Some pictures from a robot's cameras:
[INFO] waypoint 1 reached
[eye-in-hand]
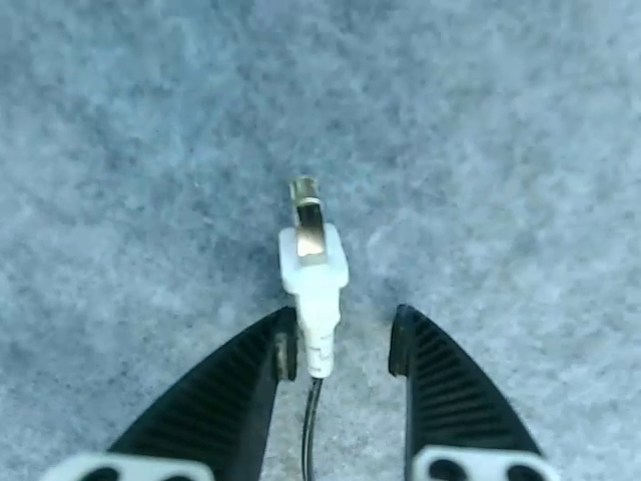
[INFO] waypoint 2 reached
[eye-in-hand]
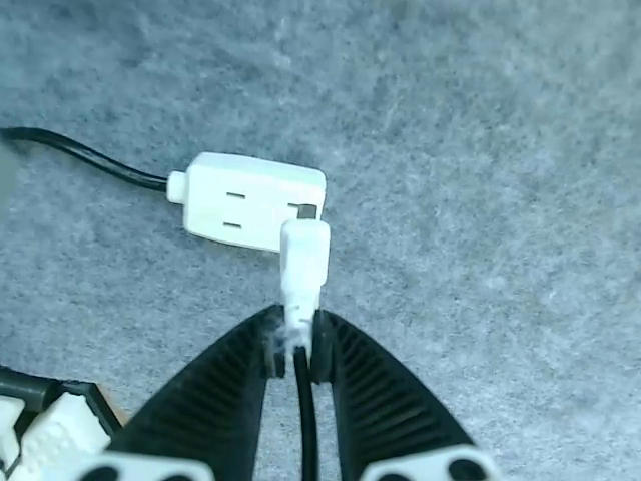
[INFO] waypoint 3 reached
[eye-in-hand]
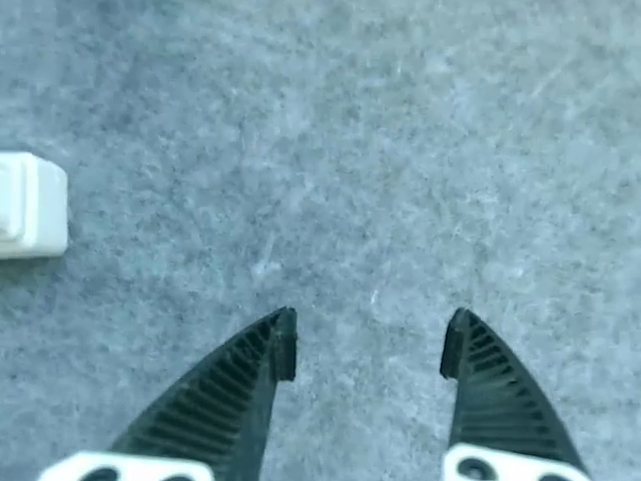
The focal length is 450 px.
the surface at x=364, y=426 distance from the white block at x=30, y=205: 12.0 centimetres
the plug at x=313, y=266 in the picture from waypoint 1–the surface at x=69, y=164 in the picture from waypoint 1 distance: 6.2 centimetres
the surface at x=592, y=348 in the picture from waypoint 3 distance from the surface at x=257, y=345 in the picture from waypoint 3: 10.9 centimetres
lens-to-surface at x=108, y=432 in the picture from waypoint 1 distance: 14.2 centimetres
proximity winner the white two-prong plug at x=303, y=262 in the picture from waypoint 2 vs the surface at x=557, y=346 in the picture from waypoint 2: The white two-prong plug at x=303, y=262 in the picture from waypoint 2
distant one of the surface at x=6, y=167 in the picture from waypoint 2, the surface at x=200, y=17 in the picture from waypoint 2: The surface at x=6, y=167 in the picture from waypoint 2
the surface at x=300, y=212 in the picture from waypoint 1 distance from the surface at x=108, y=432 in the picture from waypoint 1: 10.4 centimetres
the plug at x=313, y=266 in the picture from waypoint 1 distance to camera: 9.6 centimetres
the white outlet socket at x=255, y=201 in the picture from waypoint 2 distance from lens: 16.2 centimetres
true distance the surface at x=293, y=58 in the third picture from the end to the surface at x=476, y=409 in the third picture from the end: 8.0 centimetres
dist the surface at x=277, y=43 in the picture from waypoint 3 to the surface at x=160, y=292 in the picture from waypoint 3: 9.2 centimetres
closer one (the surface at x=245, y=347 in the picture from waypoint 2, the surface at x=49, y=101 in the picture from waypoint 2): The surface at x=245, y=347 in the picture from waypoint 2
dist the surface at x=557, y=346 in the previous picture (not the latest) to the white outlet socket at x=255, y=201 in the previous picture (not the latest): 15.6 centimetres
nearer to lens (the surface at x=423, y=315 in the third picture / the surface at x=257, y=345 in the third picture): The surface at x=257, y=345 in the third picture
